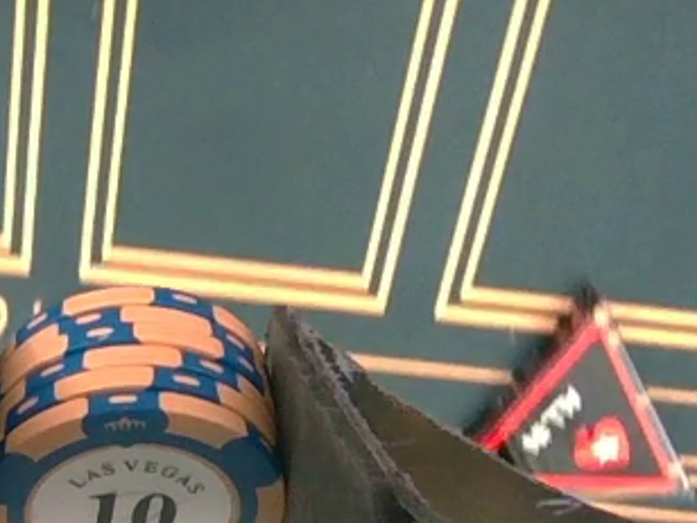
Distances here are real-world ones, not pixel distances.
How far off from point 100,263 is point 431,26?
9.8cm

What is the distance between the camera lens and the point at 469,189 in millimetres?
249

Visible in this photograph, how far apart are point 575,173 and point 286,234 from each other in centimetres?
7.1

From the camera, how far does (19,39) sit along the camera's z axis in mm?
214

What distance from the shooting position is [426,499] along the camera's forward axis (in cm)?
8.4

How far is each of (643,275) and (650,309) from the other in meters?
0.011

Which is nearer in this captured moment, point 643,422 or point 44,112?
point 44,112

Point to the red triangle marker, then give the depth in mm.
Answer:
[582, 413], 277 mm

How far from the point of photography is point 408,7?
0.226 metres

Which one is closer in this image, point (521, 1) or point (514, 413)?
point (521, 1)

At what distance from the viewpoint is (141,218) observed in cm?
23.9

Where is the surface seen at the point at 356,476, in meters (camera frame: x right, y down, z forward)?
(0.000, 0.019, 0.092)

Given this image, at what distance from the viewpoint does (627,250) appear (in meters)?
0.264

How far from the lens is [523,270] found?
26.2 centimetres

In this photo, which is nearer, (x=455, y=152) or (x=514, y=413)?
(x=455, y=152)

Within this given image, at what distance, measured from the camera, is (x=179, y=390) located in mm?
122

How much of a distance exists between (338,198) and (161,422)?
13.2cm

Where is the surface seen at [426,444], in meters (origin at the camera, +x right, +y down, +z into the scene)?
(0.007, 0.017, 0.096)
